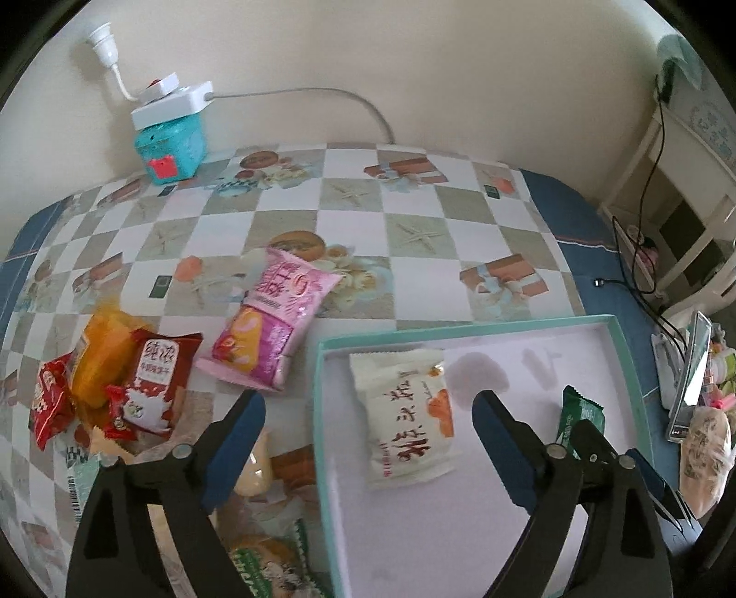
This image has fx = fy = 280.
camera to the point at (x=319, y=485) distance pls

around 130 millimeters

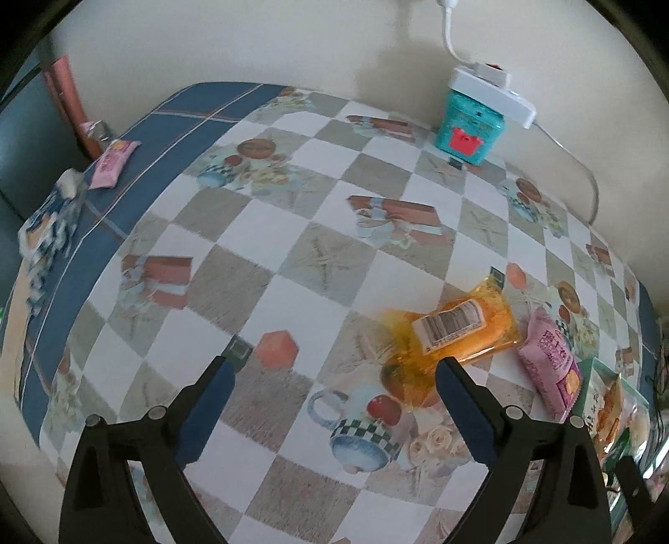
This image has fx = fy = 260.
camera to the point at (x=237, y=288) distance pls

around 202 millimeters

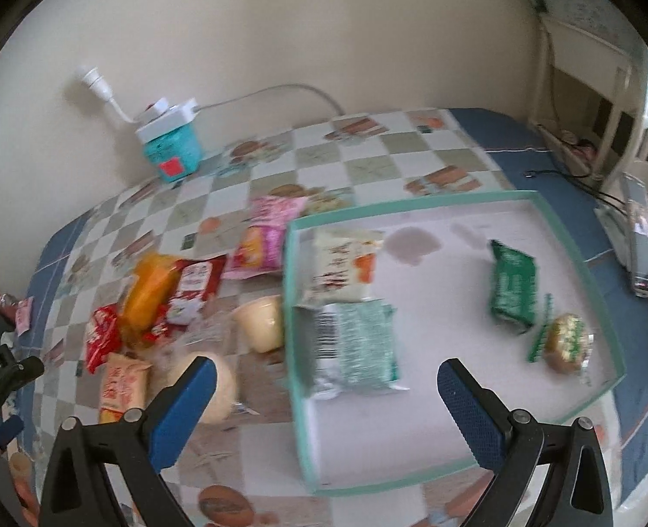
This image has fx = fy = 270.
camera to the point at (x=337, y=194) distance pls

around 314 millimeters

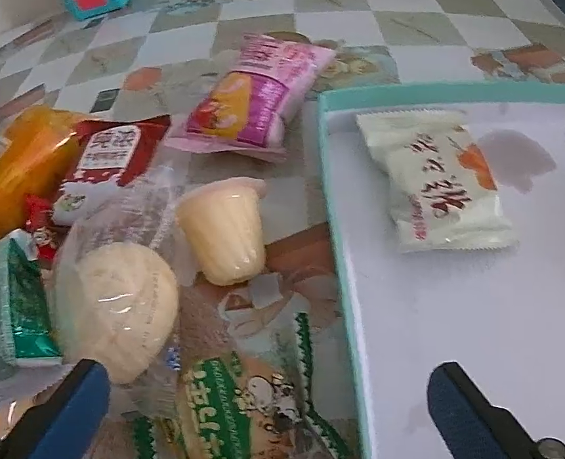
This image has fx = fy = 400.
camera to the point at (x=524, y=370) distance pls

around 147 millimeters

